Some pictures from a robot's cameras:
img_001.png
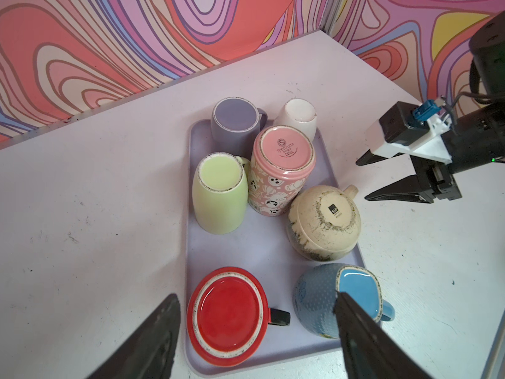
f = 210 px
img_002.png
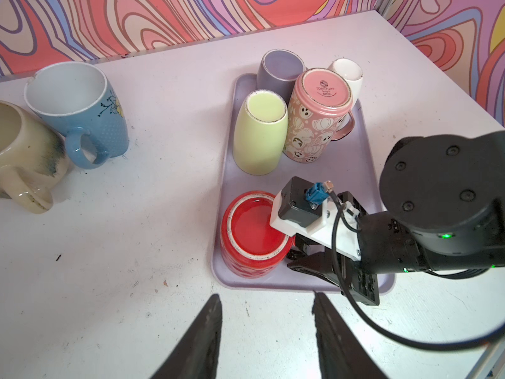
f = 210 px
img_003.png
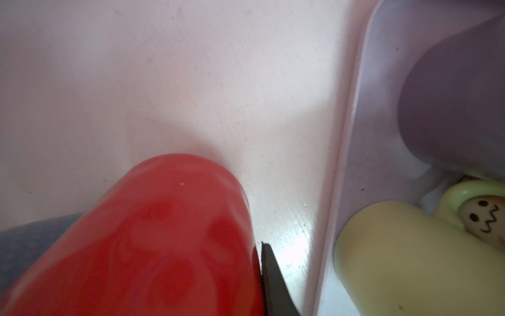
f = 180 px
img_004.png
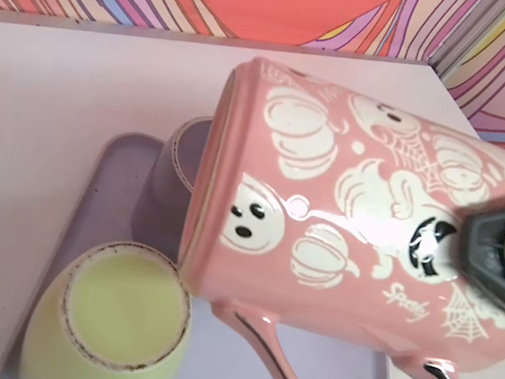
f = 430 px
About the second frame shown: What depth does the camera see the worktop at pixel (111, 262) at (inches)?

11.3 inches

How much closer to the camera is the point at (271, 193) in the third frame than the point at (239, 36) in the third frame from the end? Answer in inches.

15.6 inches

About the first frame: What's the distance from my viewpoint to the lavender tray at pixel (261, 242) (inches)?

13.2 inches

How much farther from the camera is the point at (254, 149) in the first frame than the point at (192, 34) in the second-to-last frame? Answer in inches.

6.4 inches

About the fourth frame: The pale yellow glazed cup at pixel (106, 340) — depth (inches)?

6.7 inches

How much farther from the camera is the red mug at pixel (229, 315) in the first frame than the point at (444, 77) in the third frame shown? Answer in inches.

4.6 inches

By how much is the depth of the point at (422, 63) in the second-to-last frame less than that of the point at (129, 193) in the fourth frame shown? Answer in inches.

8.8 inches

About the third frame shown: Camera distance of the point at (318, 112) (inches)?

4.9 inches

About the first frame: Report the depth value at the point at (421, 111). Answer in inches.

7.5 inches

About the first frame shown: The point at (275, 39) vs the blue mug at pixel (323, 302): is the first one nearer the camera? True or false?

false

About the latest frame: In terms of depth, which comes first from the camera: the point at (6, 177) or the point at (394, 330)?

the point at (394, 330)

